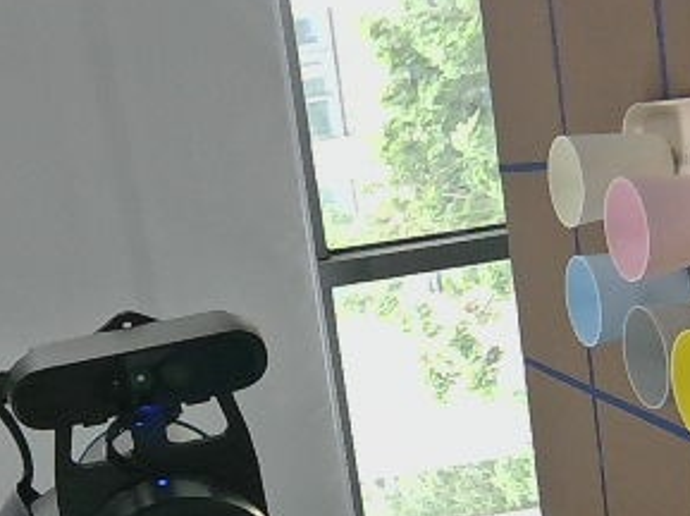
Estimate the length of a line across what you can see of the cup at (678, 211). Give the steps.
Physical size ≈ 6.3 cm
Edges: (677, 178), (681, 266)
Size in pixels = √((681 − 677)² + (266 − 178)²) = 88 px
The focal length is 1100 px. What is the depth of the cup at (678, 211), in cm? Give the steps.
Distance from the camera = focal length × physical size / size in pixels = 1100 × 6.3 / 88 = 78.8 cm
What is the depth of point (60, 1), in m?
2.32
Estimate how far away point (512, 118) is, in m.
1.28
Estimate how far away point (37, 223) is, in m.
2.39
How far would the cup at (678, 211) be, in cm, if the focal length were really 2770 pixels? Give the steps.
Distance from the camera = focal length × physical size / size in pixels = 2770 × 6.3 / 88 = 198.3 cm
